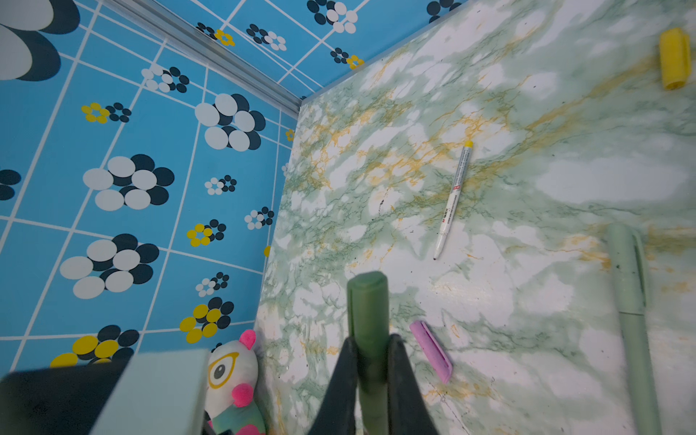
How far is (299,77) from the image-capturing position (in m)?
0.575

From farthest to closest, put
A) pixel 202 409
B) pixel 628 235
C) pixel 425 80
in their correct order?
pixel 425 80 → pixel 628 235 → pixel 202 409

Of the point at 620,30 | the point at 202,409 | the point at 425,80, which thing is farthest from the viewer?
the point at 425,80

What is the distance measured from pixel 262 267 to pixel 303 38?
49.7cm

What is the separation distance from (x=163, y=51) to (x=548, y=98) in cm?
65.7

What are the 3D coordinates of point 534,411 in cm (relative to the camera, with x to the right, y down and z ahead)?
(13.0, 14.8, 19.0)

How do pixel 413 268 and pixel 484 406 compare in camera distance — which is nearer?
pixel 484 406

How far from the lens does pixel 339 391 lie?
65 mm

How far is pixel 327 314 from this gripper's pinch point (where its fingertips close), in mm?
306

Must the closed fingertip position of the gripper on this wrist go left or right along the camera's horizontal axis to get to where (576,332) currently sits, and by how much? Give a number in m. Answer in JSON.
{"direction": "right", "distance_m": 0.159}

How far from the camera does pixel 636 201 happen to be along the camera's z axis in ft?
0.586

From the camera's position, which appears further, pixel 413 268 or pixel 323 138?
pixel 323 138

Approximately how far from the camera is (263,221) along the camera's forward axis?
2.039 ft

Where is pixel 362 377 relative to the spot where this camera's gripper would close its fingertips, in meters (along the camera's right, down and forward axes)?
(-0.001, -0.005, -0.024)

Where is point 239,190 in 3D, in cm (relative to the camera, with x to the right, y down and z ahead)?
(-30.9, -4.8, 58.1)

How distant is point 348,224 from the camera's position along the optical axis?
389 mm

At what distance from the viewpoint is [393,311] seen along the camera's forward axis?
0.298 metres

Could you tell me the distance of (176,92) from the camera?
0.494m

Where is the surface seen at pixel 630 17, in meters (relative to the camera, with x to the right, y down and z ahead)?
(0.223, -0.156, 0.205)

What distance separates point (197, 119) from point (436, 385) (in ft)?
2.041

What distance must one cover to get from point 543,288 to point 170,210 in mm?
617

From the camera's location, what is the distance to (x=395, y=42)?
1.452 ft

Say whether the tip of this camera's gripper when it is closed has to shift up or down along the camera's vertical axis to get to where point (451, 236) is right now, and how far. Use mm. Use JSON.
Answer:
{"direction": "up", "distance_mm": 24}

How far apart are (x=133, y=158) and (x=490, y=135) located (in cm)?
59.7

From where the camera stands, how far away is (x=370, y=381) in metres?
0.085

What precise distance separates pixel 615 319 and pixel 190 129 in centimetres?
69.0

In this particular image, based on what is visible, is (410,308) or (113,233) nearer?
(410,308)
